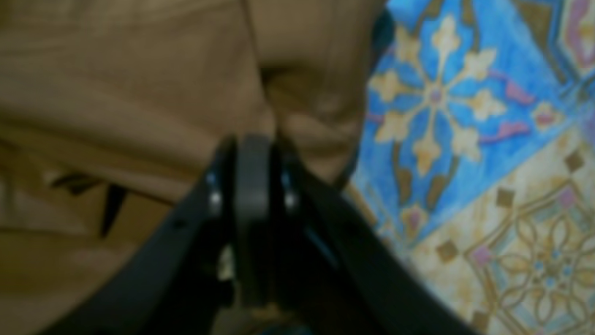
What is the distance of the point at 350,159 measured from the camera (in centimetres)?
16.3

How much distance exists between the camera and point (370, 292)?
0.065 m

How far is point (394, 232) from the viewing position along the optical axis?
0.165m

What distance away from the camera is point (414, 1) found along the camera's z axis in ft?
0.564

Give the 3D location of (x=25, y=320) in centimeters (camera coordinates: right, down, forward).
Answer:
(-9.0, 5.0, 12.2)

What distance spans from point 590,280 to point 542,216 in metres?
0.036

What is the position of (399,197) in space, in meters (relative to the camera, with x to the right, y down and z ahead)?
(0.041, 0.012, 0.167)

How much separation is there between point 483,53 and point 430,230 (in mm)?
76

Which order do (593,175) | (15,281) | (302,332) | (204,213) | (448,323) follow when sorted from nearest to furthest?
(448,323) → (204,213) → (15,281) → (302,332) → (593,175)

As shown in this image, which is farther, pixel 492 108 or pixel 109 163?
pixel 492 108

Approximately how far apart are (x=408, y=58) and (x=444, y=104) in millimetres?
24

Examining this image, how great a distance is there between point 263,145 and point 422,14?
0.355 feet

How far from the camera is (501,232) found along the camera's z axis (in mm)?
174

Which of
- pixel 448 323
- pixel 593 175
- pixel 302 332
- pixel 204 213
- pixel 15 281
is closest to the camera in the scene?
pixel 448 323

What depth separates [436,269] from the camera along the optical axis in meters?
0.168

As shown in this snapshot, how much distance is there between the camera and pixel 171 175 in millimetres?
128

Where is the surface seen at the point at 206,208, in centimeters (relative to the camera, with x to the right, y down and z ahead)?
(-2.0, 0.9, 8.6)

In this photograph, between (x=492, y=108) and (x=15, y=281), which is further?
(x=492, y=108)

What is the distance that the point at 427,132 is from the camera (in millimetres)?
170

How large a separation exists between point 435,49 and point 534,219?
83 millimetres

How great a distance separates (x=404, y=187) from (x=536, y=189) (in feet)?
0.191

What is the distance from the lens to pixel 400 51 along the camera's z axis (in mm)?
170

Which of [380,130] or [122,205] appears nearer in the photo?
[122,205]
